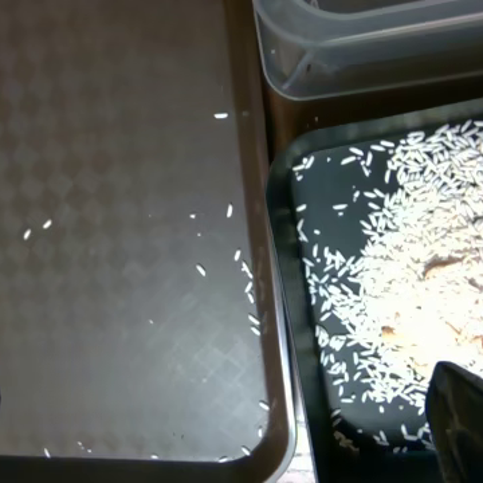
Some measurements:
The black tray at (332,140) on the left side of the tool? No.
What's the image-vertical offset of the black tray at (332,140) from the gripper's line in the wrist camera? 1.1in up.
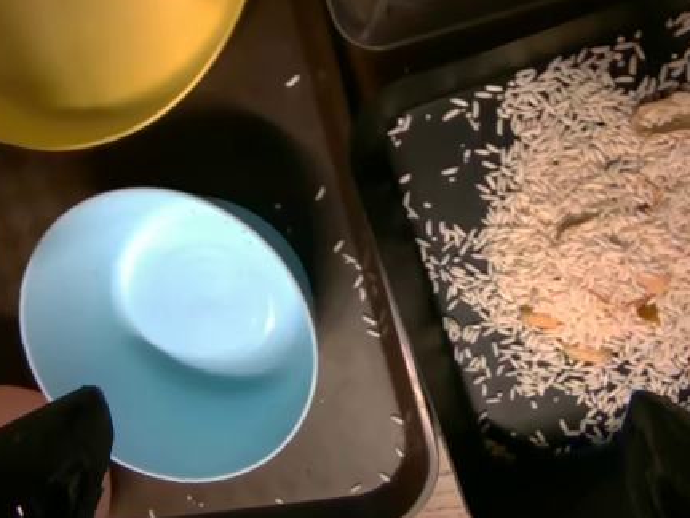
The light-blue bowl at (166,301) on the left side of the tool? Yes.
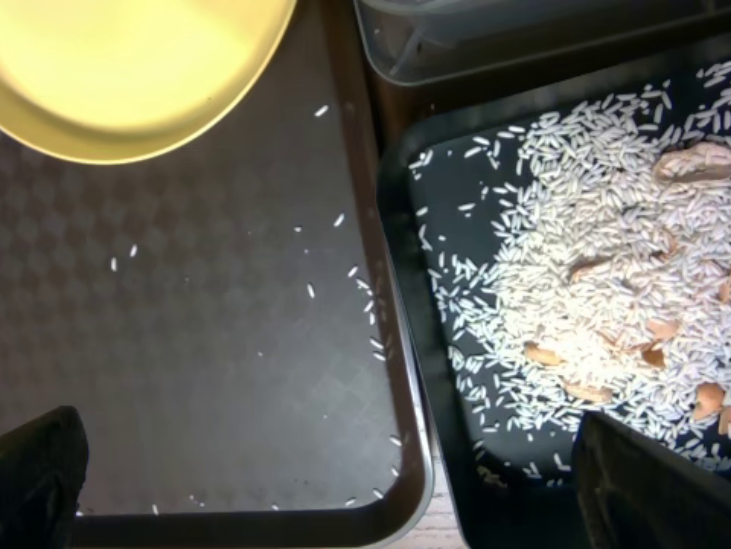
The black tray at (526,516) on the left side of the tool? No.
